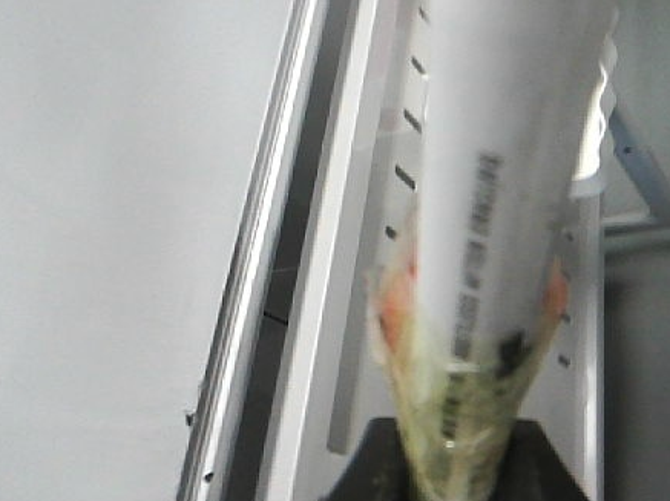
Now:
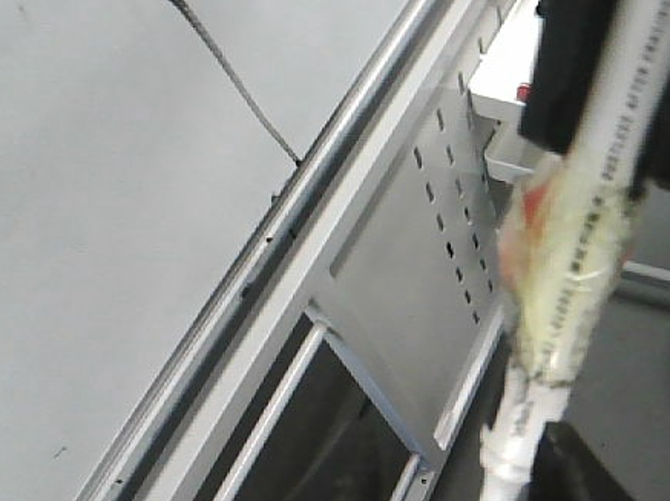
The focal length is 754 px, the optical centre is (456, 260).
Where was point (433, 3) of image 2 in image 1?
[322, 50]
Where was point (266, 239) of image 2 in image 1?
[203, 479]
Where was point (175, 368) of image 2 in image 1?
out of view
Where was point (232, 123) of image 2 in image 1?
[61, 361]
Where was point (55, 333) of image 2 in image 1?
out of view
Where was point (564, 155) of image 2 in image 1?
moved
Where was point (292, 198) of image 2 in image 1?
[220, 397]
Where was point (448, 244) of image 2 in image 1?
hidden
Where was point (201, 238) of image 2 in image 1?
out of view
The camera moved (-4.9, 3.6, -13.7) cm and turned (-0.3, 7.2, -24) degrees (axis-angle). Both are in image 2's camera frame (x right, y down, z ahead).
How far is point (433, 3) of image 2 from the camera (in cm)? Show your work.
Same point in image 1: (322, 50)
Lens distortion: small
With the camera's turn undone = (322, 50) rotated by (0.3, -7.2, 24) degrees = (326, -16)
Disparity in x = 326 - 433 = -107 px
Pixels from centre = 326 - 456 = -130 px
Depth = (focal length * move right - pixels from centre * move ahead) / disparity = (754 * (-4.9) - (-130) * (-13.7)) / (-107) = (-3694.6 - 1781) / (-107) = -5475.6 / (-107) = 51.2 cm
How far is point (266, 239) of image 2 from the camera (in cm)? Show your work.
Same point in image 1: (203, 479)
Lens distortion: small
With the camera's turn undone = (203, 479) rotated by (0.3, -7.2, 24) degrees = (23, 339)
Disparity in x = 23 - 266 = -243 px
Pixels from centre = 23 - 456 = -433 px
Depth = (focal length * move right - pixels from centre * move ahead) / disparity = (754 * (-4.9) - (-433) * (-13.7)) / (-243) = (-3694.6 - 5932.1) / (-243) = -9626.7 / (-243) = 39.6 cm
